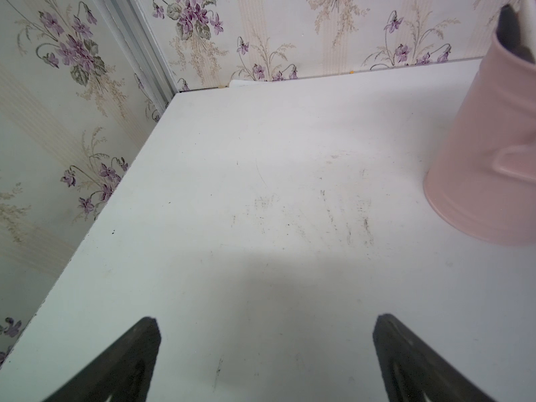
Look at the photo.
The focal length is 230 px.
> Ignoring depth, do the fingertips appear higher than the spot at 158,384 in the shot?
Yes.
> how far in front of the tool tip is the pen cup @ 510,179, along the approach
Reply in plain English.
Roughly 56 mm.
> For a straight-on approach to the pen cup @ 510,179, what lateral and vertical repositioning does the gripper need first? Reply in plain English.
137 mm right and 40 mm up.
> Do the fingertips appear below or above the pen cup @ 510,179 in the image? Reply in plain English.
The fingertips appear below the pen cup @ 510,179 in the image.
